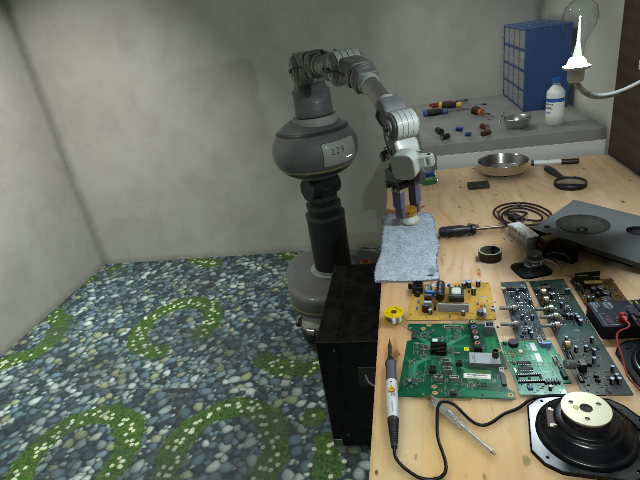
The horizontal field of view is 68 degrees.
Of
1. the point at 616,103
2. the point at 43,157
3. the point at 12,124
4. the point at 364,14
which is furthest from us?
the point at 43,157

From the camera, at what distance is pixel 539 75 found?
5.818 feet

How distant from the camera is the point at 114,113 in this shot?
104.12 inches

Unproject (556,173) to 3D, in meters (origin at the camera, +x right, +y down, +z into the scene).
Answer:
(0.691, -0.194, 1.383)

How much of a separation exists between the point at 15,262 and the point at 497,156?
2341 mm

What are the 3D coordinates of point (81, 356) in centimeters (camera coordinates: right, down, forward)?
(-110.6, 54.0, 219.5)

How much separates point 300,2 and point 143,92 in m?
0.977

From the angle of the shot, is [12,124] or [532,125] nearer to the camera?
[532,125]

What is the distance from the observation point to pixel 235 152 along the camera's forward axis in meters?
2.640

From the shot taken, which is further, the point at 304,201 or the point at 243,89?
the point at 304,201

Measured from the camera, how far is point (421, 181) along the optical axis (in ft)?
3.835

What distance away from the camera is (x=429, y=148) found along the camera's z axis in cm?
161.5

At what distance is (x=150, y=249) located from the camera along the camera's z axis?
118.61 inches

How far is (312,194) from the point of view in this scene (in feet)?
6.048

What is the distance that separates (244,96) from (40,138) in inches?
46.70

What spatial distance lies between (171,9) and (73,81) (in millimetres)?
715

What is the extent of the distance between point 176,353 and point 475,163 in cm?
148.2

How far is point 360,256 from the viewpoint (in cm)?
212.1

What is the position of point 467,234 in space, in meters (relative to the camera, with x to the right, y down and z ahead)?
(0.357, -0.013, 1.147)

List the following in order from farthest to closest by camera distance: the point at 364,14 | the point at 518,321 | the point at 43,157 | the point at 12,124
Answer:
1. the point at 43,157
2. the point at 12,124
3. the point at 364,14
4. the point at 518,321

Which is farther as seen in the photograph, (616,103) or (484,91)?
(484,91)

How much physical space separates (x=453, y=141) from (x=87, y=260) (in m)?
2.372

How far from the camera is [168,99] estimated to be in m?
2.563
